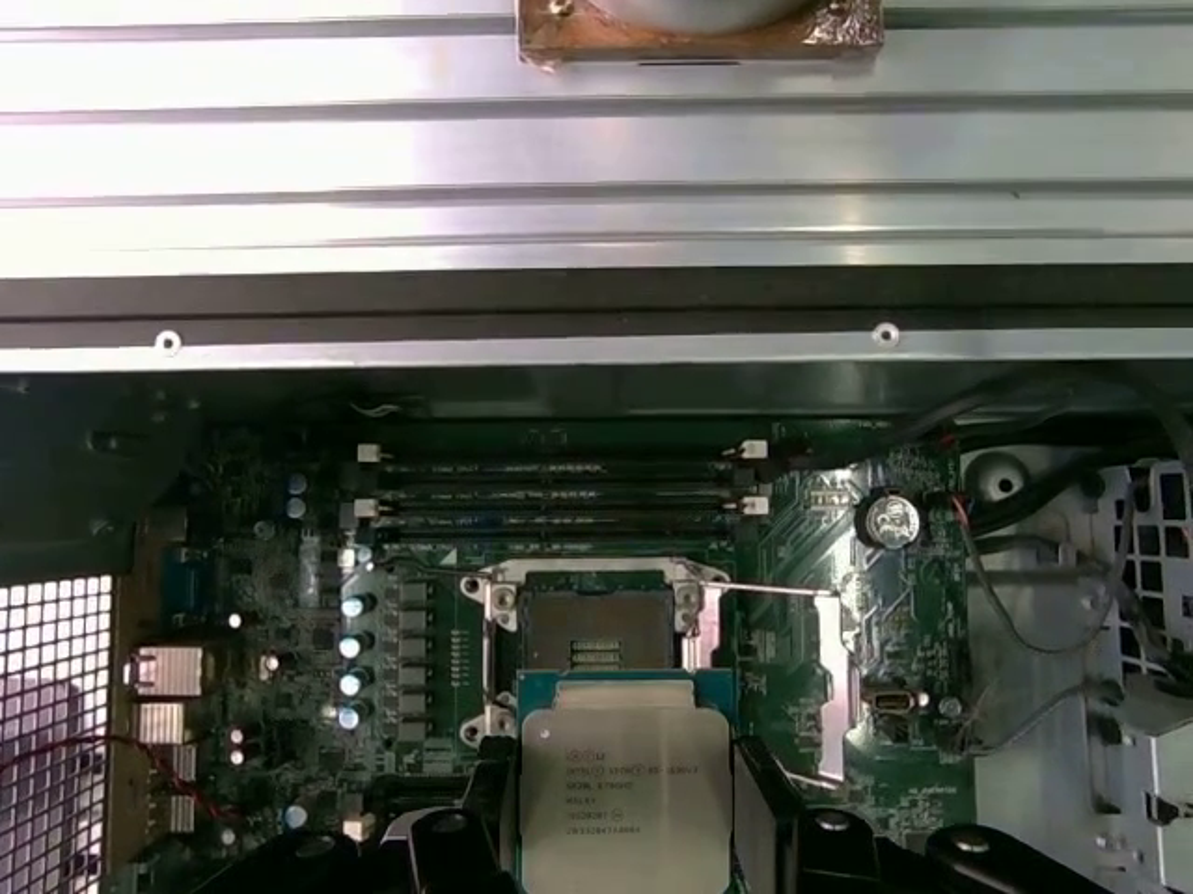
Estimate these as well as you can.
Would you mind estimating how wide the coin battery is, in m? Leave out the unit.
0.024
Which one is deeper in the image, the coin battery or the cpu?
coin battery
